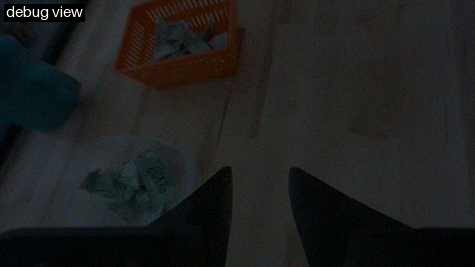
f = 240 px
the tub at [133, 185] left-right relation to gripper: left
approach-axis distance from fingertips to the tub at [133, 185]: 12 cm
